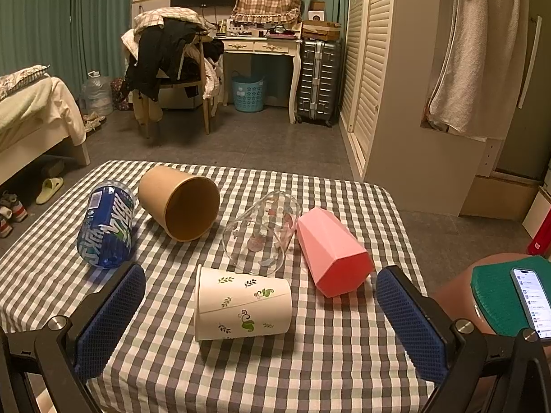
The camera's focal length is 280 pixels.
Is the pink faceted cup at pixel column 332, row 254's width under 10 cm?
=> Yep
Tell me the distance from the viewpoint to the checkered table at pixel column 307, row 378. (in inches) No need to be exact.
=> It's 8 in away.
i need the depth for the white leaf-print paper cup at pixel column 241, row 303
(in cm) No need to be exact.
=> Close to 21 cm.
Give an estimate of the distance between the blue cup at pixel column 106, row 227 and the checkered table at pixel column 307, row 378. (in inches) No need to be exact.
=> Roughly 10 in in a straight line.
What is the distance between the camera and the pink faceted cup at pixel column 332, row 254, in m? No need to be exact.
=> Somewhere near 0.26 m.
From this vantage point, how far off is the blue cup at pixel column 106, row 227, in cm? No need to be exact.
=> Its depth is about 27 cm.
